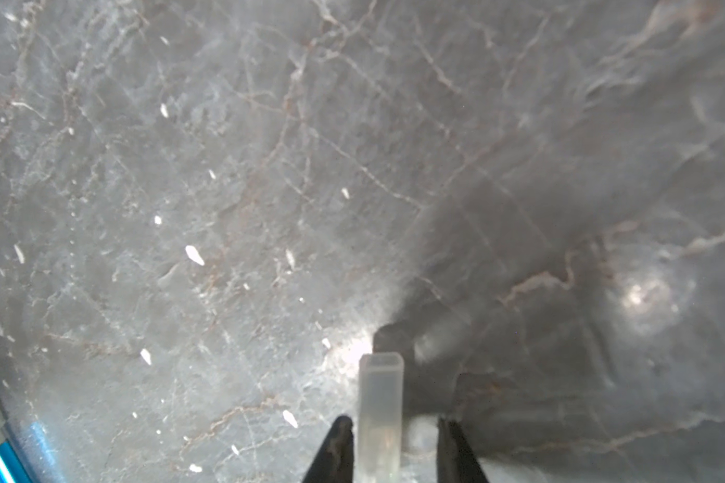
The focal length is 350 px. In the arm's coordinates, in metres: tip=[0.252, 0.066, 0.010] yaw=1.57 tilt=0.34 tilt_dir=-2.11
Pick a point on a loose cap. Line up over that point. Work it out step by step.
Loose cap: at (379, 408)
Where the gripper would land: (404, 425)
Gap right in the image ≈ -0.007 m
Gap up in the image ≈ 0.004 m
Image right, in the arm's axes = (cos(yaw), sin(yaw)) = (cos(1.57), sin(1.57)) = (0.001, 1.000)
Image up, in the arm's axes = (-sin(yaw), cos(yaw)) = (-1.000, 0.001)
Move = gap right × image right + gap up × image up = -0.007 × (0.001, 1.000) + 0.004 × (-1.000, 0.001) = (-0.004, -0.007) m
New position = tip + move = (0.252, 0.066) + (-0.004, -0.007) = (0.248, 0.059) m
Length of the move = √((-0.004)² + (-0.007)²) = 0.008 m
Lined up before moving (within 0.02 m)? 0.008 < 0.02, so yes
